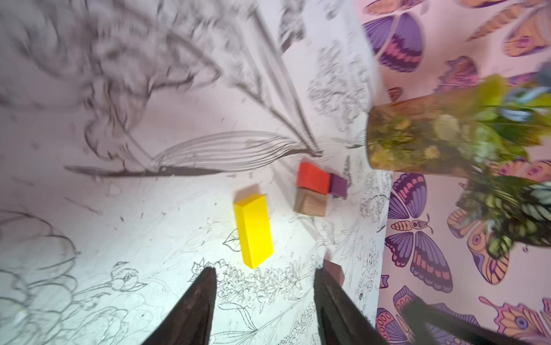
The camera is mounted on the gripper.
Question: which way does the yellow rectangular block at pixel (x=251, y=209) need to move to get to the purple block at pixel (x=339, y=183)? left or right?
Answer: right

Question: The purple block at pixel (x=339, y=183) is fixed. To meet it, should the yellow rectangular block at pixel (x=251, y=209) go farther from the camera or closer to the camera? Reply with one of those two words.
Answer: farther

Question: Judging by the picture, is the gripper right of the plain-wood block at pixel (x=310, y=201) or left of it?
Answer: left

